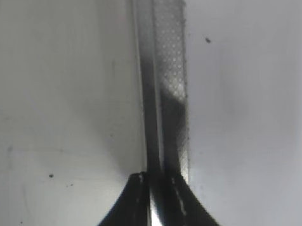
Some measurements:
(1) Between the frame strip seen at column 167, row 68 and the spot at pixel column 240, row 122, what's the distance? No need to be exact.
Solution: about 0.03 m
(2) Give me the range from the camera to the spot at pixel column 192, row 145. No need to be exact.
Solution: about 0.11 m
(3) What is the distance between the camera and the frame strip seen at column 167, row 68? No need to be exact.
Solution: about 0.10 m
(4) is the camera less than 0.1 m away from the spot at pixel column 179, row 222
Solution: yes
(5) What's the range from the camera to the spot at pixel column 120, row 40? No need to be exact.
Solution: about 0.10 m
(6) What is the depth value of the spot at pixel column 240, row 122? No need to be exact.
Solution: about 0.11 m
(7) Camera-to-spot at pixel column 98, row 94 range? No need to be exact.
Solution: about 0.11 m
